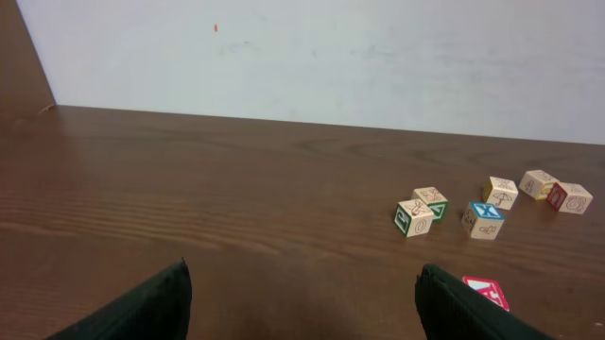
**Question:** Can you measure the spot at pixel <91, 223> to the spot at pixel <503, 29>? (Unit: cm) A rough figure will do. Format: JSON
**Answer:** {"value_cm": 67}

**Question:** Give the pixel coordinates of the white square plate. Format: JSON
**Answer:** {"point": null}

